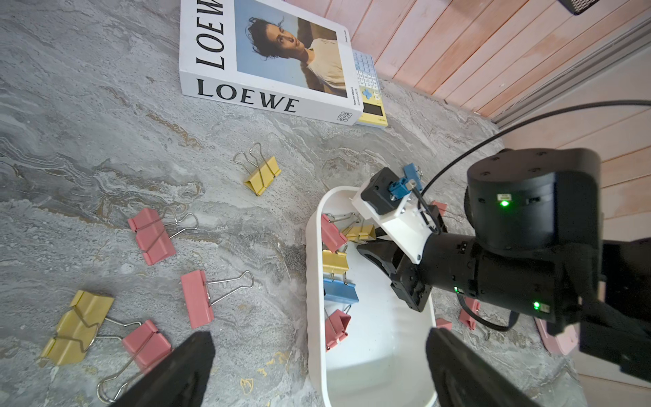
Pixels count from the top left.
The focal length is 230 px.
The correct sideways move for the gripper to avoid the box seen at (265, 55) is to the right.
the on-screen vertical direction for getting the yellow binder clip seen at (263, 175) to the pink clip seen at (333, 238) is down
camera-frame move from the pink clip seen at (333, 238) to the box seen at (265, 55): 3.7 in left, 9.5 in up and 0.9 in forward
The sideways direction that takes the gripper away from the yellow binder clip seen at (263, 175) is right.
